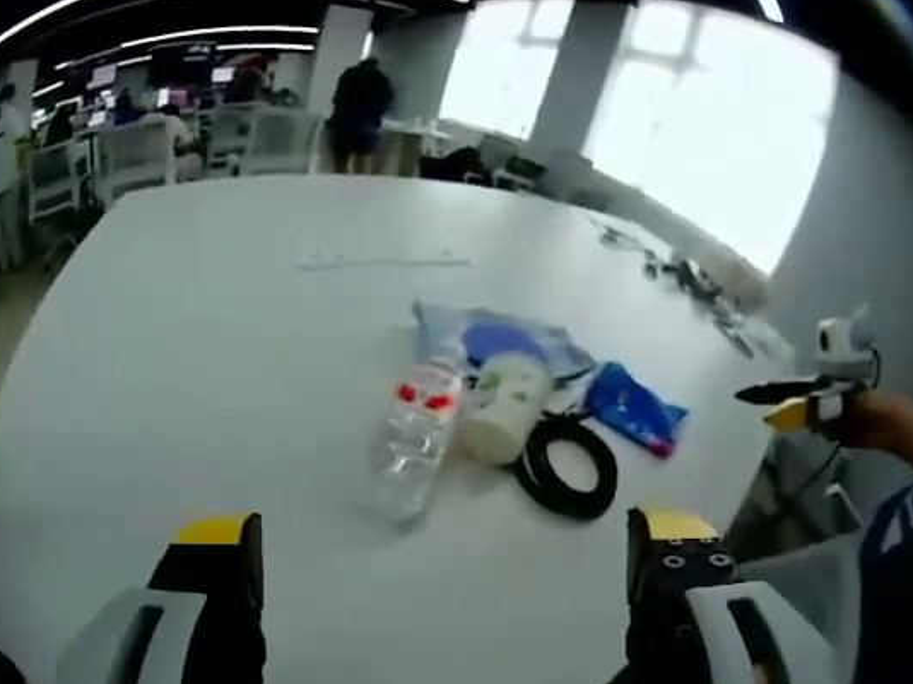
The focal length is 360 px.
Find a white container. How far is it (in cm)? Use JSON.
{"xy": [513, 389], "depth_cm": 29.2}
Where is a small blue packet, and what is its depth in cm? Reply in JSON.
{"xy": [616, 400], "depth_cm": 39.4}
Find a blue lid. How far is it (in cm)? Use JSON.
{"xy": [488, 341], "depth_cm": 41.9}
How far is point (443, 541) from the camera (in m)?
0.24
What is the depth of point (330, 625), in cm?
17.5
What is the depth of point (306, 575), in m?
0.20
